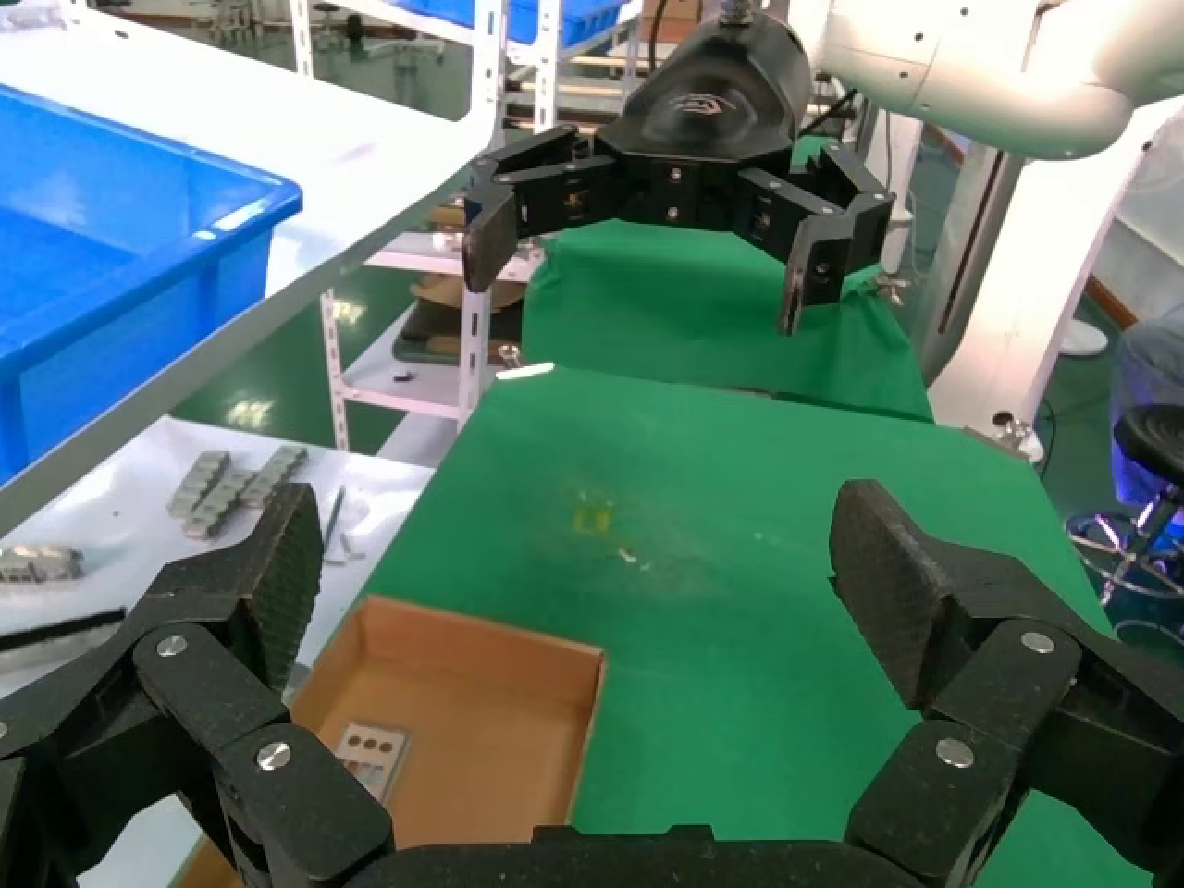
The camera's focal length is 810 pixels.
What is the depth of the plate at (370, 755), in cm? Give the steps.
Actual size ≈ 4.6 cm
Edges: (337, 743), (399, 769)
Size in the image = √((399 - 337)² + (769 - 743)²) = 67 px
Depth = focal length × actual size / size in the image = 810 × 4.6 / 67 = 55.6 cm
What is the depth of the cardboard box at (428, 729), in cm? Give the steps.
Actual size ≈ 19.3 cm
Edges: (296, 697), (581, 767)
Size in the image = √((581 - 296)² + (767 - 697)²) = 293 px
Depth = focal length × actual size / size in the image = 810 × 19.3 / 293 = 53.4 cm
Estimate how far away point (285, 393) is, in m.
2.343
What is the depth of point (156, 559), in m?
0.831
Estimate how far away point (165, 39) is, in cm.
83.1
